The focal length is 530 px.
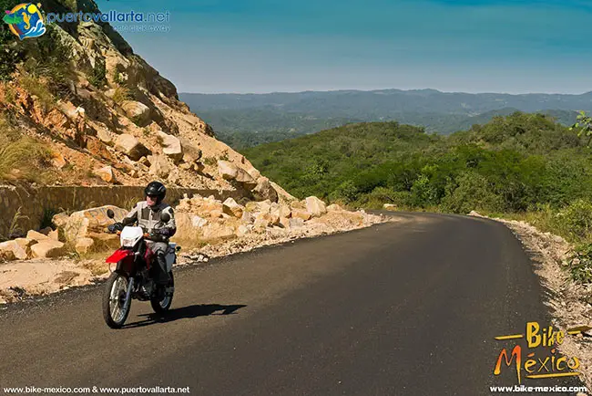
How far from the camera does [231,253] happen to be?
11.9 m

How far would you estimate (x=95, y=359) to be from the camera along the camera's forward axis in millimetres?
4824

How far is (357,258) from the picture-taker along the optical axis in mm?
12125

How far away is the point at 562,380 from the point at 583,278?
5.47 meters

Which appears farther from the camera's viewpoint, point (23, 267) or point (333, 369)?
point (23, 267)

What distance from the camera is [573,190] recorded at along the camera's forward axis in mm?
42000

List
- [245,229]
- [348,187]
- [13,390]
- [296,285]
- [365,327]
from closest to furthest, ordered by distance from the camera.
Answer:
[13,390] < [365,327] < [296,285] < [245,229] < [348,187]

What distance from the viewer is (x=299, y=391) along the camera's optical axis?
436cm

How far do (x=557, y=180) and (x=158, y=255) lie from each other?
47033 mm

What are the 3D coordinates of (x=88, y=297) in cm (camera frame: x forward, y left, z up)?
(713, 279, -134)

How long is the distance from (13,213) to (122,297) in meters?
6.43

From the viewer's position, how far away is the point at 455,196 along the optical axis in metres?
52.7

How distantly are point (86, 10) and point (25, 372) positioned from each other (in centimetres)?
2894

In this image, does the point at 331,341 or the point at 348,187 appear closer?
the point at 331,341

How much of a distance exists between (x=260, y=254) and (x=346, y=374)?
23.5 ft

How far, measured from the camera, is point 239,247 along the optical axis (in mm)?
12867

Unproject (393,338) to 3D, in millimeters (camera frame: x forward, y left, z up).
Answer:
(5938, -1097, -1576)

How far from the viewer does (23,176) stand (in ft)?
39.4

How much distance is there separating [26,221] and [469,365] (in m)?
9.68

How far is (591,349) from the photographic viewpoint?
616 cm

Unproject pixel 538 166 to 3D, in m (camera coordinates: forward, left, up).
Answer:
(54.75, -25.07, 3.25)

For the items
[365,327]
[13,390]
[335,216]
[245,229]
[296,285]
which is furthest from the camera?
[335,216]

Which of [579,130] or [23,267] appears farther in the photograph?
[23,267]
